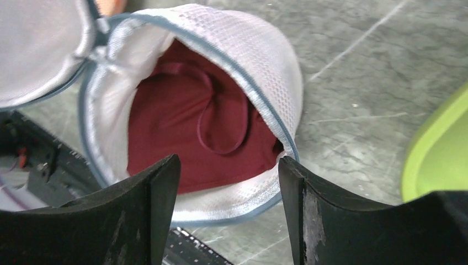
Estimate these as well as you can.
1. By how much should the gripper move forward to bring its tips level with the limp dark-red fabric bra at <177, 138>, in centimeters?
Approx. 5.1 cm
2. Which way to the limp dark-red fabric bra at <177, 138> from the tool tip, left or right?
Left
